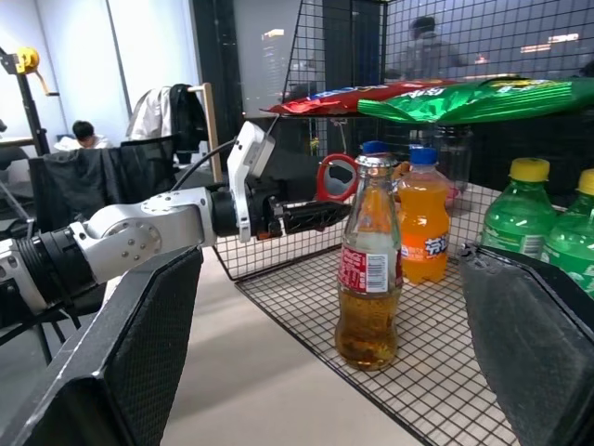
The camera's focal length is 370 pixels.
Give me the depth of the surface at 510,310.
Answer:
roughly 0.074 metres
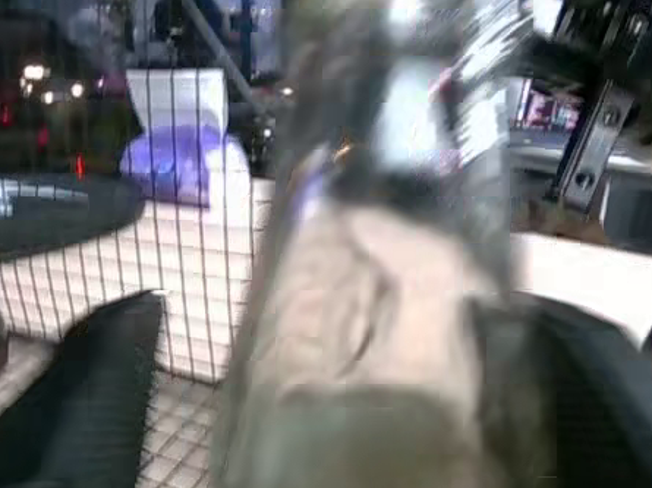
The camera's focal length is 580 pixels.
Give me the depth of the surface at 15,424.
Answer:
roughly 0.063 metres
